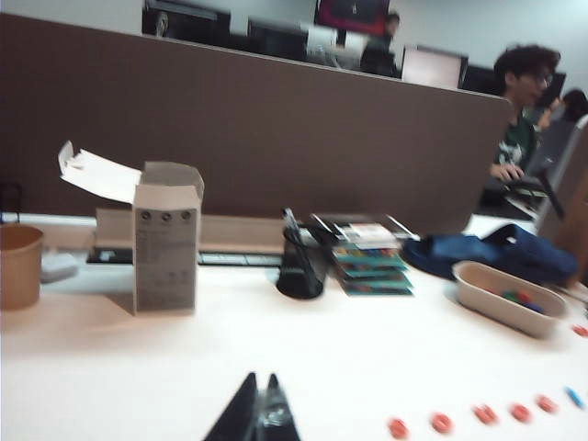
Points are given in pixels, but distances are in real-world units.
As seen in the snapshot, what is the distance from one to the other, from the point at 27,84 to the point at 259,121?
1.203 ft

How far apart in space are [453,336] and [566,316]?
202 mm

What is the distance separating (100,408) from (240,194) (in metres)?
0.46

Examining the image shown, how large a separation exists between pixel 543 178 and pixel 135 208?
84.2 cm

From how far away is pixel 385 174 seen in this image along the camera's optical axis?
2.808 feet

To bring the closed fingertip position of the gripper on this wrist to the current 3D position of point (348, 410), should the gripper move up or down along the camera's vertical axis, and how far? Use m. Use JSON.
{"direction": "down", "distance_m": 0.178}

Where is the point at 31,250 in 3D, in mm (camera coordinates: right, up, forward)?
(-330, -35, 512)

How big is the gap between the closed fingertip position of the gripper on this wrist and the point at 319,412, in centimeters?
41.3

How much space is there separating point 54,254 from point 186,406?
383 millimetres

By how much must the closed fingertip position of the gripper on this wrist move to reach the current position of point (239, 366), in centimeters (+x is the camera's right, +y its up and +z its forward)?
(-6.7, -13.9, 41.6)

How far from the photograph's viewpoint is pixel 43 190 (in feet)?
2.37

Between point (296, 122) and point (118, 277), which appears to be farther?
point (296, 122)

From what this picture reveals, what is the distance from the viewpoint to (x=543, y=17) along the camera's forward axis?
3.48 meters

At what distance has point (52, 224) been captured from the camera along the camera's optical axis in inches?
29.53

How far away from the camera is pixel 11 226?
540mm

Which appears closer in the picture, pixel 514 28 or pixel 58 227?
pixel 58 227

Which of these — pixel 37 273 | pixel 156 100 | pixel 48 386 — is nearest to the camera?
pixel 48 386

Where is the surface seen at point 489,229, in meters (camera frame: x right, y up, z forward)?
(0.513, -0.021, 1.148)

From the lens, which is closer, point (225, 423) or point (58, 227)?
point (225, 423)

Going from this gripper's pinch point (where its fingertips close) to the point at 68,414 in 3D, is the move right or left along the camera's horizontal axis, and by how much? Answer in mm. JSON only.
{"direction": "left", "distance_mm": 221}

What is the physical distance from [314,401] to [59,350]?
0.989 ft

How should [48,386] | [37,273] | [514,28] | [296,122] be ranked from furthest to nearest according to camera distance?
[514,28] > [296,122] > [37,273] > [48,386]

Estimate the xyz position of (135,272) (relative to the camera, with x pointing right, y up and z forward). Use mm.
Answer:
(-213, -65, 537)

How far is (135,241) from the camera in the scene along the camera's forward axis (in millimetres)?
516

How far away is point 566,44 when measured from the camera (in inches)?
139.14

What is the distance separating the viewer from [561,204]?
2.923ft

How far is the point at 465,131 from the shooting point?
855 mm
